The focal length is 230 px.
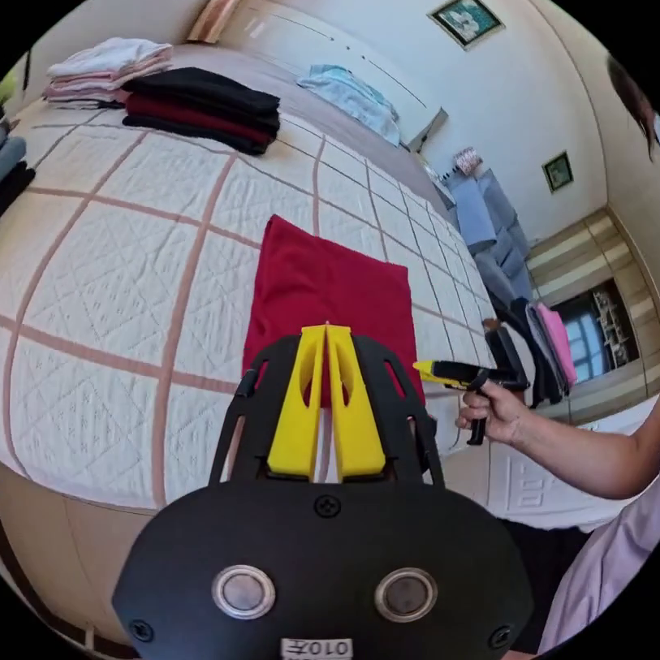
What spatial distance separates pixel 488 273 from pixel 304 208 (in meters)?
2.348

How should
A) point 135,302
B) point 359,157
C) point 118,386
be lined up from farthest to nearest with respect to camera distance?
point 359,157 > point 135,302 > point 118,386

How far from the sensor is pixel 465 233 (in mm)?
1709

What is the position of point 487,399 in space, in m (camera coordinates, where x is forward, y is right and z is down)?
(0.278, 0.231, 0.099)

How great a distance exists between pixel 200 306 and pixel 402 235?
1.807ft

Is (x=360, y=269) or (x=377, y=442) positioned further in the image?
(x=360, y=269)

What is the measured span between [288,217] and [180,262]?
0.198m

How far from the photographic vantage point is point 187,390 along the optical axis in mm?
185

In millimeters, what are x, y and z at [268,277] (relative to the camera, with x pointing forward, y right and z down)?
(269, -75, -65)

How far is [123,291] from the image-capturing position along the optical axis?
169 millimetres

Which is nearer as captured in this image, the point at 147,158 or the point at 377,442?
the point at 377,442

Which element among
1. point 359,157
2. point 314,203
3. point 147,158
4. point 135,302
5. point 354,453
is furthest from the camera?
point 359,157

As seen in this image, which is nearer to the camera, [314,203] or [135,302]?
[135,302]

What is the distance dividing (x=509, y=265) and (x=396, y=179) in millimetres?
2763

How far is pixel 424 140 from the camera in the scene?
1.537 metres

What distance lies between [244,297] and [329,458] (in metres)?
0.215

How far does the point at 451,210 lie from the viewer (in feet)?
6.137

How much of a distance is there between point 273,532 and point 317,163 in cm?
64.4

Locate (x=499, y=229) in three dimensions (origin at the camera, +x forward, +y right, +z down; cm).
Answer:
(211.7, 202.7, -118.5)

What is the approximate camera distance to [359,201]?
1.692ft

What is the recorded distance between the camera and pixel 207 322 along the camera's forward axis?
21.5 cm

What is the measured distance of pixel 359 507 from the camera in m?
0.046

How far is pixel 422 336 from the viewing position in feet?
1.462
